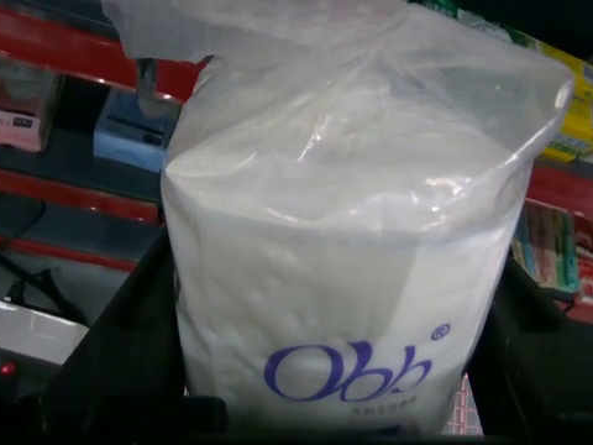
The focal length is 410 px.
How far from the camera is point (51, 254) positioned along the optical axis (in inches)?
40.98

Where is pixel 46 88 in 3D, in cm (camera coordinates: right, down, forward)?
(-42.3, -22.7, 67.4)

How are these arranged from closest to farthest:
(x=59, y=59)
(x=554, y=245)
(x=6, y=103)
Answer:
(x=59, y=59)
(x=6, y=103)
(x=554, y=245)

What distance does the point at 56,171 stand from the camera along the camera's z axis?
678 mm

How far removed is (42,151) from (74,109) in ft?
0.306

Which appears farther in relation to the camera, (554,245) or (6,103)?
(554,245)

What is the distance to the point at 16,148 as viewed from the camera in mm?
669

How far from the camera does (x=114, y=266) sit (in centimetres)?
107.9

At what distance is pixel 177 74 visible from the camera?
323 mm

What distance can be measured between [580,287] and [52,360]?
116.3cm

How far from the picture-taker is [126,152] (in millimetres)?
692

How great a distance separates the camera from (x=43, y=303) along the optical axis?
1035 mm

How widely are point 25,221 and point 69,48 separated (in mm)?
886

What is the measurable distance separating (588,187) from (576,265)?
0.591 metres

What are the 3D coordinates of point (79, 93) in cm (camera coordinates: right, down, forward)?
(-38.5, -23.0, 71.0)

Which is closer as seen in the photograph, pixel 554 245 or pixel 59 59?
pixel 59 59

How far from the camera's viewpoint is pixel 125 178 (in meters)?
0.707

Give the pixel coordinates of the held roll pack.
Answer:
(339, 247)
